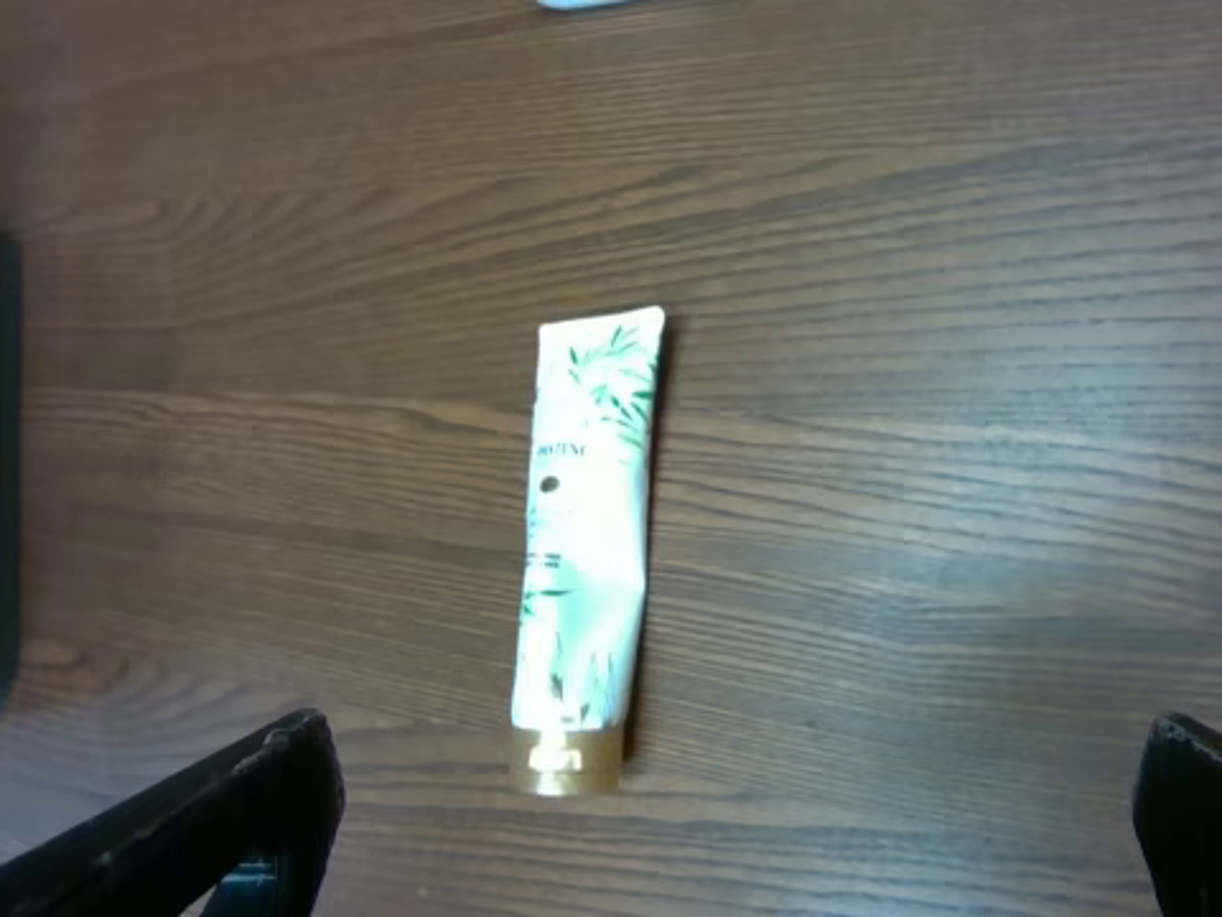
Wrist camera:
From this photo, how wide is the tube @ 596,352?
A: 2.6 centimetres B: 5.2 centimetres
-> B
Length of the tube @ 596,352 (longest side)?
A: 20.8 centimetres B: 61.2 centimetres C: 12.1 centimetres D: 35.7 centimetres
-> A
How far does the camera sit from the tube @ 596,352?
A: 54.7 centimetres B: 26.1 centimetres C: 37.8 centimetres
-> C
